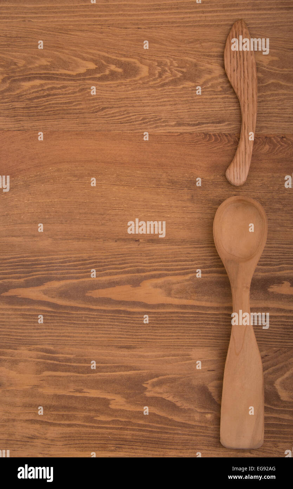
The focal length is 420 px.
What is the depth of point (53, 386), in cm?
46.4
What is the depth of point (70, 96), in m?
0.472
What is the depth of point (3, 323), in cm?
46.7
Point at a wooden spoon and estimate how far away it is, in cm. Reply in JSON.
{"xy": [242, 336], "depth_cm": 44.7}
